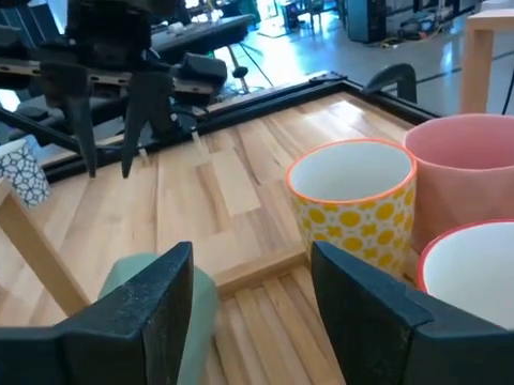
Q: If I tell you to grab whichever is farther left in the image, which do you take, the pink mug at pixel [484, 154] or the yellow-patterned mug at pixel [350, 180]?
(1) the pink mug (2) the yellow-patterned mug
A: (2)
Q: Is the list [the yellow-patterned mug at pixel [350, 180], the pink mug at pixel [484, 154]] already sorted by image x from smallest to largest, with x growing rightward?
(1) no (2) yes
A: (2)
